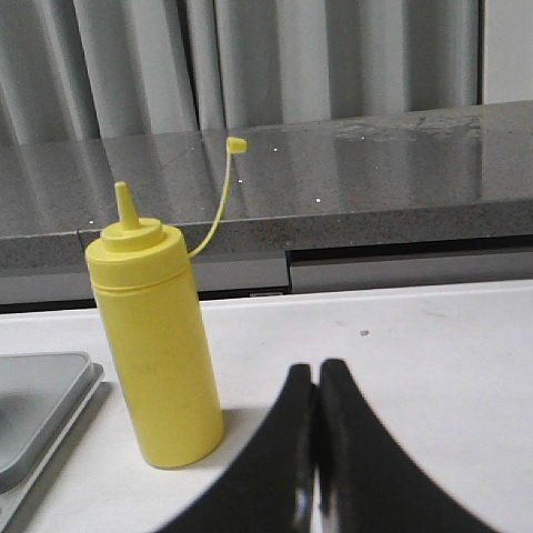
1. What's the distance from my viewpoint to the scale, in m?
0.437 m
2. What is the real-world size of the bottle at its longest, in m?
0.200 m
